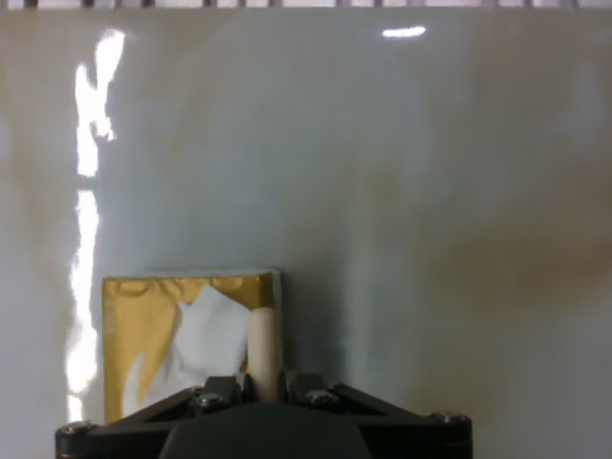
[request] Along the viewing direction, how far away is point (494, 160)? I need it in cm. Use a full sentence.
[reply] The distance between the lens and point (494, 160) is 31.0 cm.
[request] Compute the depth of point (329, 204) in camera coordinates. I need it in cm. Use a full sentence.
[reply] The distance from the camera to point (329, 204) comes out to 32.4 cm.
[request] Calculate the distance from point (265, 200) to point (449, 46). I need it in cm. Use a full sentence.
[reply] distance from point (265, 200) to point (449, 46) is roughly 12.9 cm
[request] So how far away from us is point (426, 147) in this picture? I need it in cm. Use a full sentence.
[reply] In this image, the depth of point (426, 147) is roughly 31.5 cm.
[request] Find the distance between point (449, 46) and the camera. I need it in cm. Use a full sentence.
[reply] The depth of point (449, 46) is 31.2 cm.
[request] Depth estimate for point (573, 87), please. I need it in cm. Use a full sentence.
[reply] In camera coordinates, point (573, 87) has a depth of 30.4 cm.
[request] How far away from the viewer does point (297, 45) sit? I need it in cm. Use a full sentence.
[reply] Measured from the camera, point (297, 45) is 32.4 cm away.
